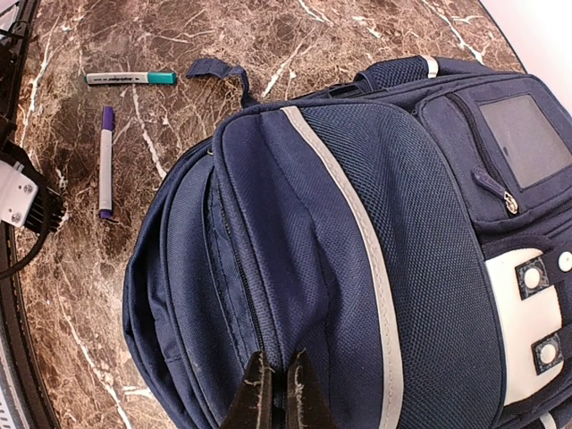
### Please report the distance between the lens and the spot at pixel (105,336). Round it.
25 centimetres

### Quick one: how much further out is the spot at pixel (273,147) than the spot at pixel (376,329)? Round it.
3 centimetres

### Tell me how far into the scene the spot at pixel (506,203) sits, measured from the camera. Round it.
18 centimetres

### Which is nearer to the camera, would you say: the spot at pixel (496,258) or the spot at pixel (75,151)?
the spot at pixel (496,258)

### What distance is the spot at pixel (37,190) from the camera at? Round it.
18 centimetres

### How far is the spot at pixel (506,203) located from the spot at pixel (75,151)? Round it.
41 centimetres

